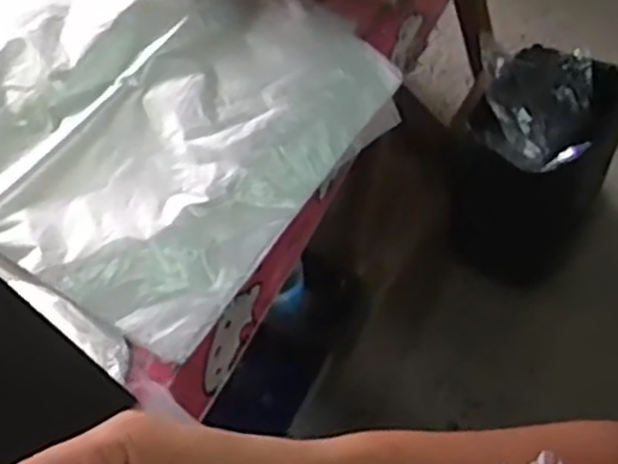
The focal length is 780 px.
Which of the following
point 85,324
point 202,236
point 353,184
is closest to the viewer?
point 85,324

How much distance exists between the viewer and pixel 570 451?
0.371 metres

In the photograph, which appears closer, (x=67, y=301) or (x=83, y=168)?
(x=67, y=301)

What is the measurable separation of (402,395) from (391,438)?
37.99 inches

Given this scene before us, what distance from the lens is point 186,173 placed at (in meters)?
0.593

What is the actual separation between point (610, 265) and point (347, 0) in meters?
0.890

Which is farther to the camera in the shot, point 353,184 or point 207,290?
point 353,184

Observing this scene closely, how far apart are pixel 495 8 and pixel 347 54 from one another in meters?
1.283

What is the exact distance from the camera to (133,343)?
0.527 meters

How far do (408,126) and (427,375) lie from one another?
41.3 centimetres

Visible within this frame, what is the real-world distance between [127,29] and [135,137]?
0.112 metres

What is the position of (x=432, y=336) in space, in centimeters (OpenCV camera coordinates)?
(20.5, 17.3, 128.1)

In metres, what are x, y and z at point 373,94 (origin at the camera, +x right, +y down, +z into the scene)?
(0.054, -0.114, 0.641)

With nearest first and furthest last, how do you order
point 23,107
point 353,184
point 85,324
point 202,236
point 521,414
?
point 85,324
point 202,236
point 23,107
point 353,184
point 521,414

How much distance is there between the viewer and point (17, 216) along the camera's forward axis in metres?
0.575

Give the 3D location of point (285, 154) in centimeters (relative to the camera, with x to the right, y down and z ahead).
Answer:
(-1.8, -6.0, 59.7)

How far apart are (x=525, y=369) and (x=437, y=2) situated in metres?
0.778

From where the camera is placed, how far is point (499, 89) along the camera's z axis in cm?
123.8

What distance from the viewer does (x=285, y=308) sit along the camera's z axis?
1.093 m

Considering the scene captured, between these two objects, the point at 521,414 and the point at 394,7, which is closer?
the point at 394,7

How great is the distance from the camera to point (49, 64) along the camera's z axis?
0.648m

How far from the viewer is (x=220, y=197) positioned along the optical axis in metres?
0.582

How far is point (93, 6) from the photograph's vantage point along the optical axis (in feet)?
2.234
